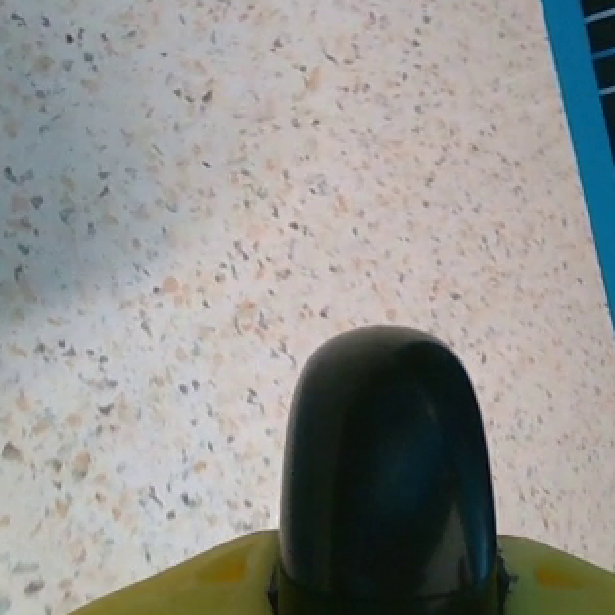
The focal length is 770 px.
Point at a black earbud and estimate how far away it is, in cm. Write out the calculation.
Position in the image: (390, 582)
Edges: (281, 548), (496, 548)
Apparent span = 496 − 281 = 215 px
True span ≈ 1.9 cm
Depth = focal length × true span ÷ apparent span = 770 × 1.9 ÷ 215 = 6.8 cm
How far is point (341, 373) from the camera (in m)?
0.073
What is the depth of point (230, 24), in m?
0.182
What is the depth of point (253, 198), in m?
0.184
